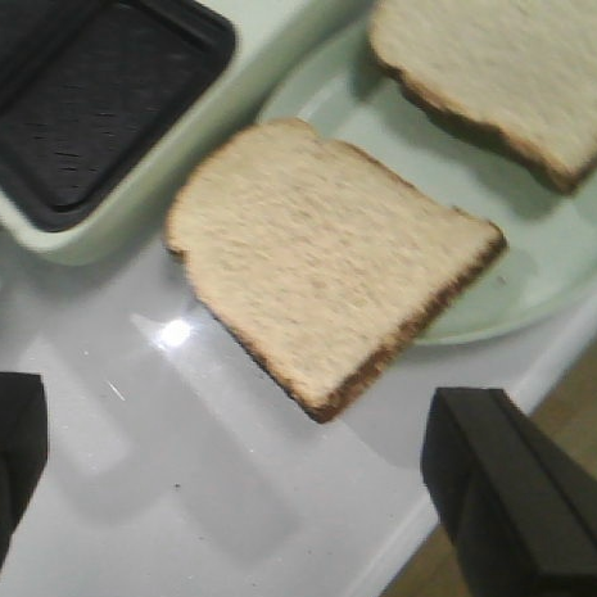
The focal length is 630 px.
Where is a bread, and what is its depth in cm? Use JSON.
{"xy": [317, 256], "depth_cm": 28.4}
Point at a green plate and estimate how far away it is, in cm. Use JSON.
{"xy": [564, 238], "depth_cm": 26.9}
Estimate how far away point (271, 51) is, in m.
0.313
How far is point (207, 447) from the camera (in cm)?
29.9
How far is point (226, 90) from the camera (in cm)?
30.8
